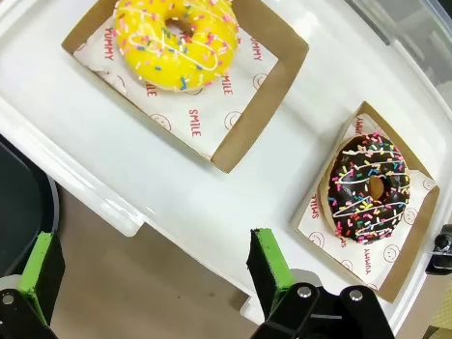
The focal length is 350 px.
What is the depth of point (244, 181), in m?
0.261
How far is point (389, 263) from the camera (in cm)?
26.7
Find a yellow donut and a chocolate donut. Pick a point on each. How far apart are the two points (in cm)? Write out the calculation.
Yellow donut: pixel (176, 63), depth ≈ 22.8 cm
Chocolate donut: pixel (363, 212), depth ≈ 24.1 cm
Difference across the image ≈ 18.3 cm
Depth difference = 24.1 − 22.8 = 1.3 cm
Distance = √(difference across the image² + depth difference²) = √(18.3² + 1.3²) = 18.3 cm
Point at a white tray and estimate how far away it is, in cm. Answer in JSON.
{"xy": [98, 147], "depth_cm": 23.7}
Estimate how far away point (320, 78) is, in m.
0.297
